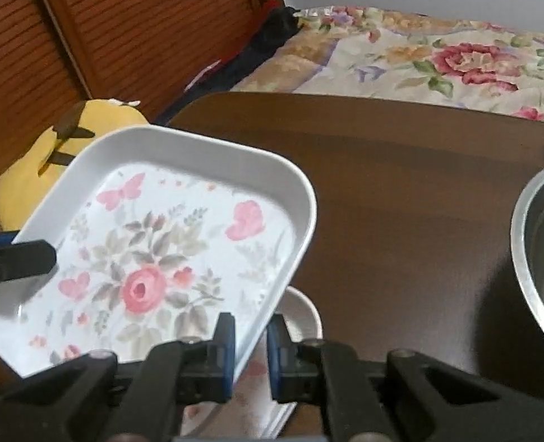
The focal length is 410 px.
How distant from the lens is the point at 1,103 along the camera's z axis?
699 millimetres

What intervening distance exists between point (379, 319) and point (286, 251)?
4.02 inches

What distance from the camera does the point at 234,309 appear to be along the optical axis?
0.537 ft

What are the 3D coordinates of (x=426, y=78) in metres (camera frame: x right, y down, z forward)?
(0.393, -0.359, 0.961)

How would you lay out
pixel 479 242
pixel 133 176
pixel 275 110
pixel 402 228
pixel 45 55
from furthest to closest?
pixel 45 55
pixel 275 110
pixel 402 228
pixel 479 242
pixel 133 176

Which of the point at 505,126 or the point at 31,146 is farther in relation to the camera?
the point at 31,146

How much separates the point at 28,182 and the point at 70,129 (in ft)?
0.442

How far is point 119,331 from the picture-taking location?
0.167m

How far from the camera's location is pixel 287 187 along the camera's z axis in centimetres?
18.1

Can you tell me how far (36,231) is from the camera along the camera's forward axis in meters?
0.189

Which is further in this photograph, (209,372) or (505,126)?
(505,126)

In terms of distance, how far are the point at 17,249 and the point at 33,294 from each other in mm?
27

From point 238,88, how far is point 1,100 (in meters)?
0.572

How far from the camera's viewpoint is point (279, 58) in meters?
1.127

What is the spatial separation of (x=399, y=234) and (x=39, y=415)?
26.6 centimetres

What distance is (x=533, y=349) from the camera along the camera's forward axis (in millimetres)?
198

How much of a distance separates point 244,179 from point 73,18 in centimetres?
81.9

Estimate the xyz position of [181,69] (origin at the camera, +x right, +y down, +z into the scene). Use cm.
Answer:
(-24.5, -41.8, 107.8)

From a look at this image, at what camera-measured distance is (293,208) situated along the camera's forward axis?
0.181 meters

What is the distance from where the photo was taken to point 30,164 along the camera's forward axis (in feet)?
2.261

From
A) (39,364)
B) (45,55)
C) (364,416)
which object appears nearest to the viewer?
(364,416)

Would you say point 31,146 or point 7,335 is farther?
point 31,146

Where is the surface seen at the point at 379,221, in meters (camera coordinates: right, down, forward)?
(0.079, 0.000, 0.300)
